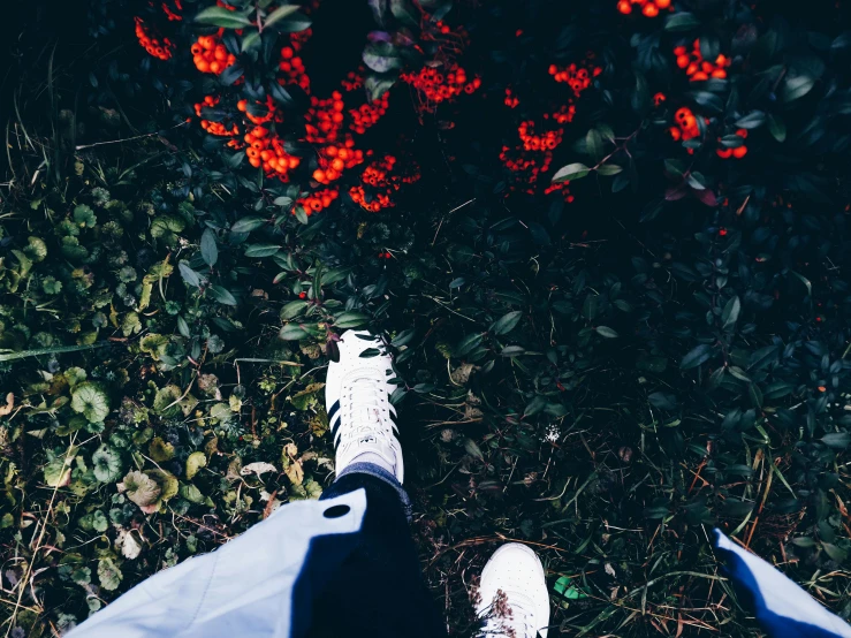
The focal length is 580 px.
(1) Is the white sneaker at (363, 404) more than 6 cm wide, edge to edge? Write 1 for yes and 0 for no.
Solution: 1
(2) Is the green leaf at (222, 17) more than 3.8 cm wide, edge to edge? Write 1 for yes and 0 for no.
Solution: 0
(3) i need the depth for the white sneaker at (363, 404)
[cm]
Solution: I'd estimate 96.7 cm.
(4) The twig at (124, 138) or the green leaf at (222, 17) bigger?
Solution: I think the twig.
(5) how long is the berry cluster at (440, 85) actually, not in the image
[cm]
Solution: Probably 8.4 cm.
